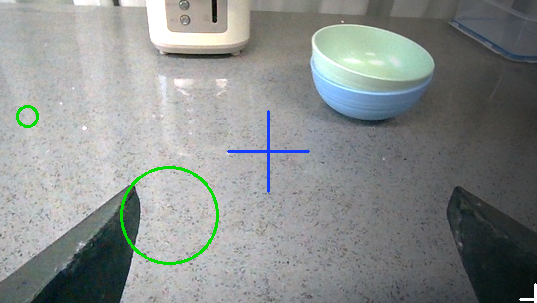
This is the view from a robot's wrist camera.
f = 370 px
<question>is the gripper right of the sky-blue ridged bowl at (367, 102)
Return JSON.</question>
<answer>{"answer": false}</answer>
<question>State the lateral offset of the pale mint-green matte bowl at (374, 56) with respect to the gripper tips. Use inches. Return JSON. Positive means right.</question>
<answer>{"right_in": 5.8}</answer>
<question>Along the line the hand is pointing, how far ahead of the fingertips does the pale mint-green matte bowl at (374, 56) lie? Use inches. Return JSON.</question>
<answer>{"answer_in": 15.2}</answer>
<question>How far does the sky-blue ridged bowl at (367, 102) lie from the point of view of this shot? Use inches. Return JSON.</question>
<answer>{"answer_in": 15.3}</answer>
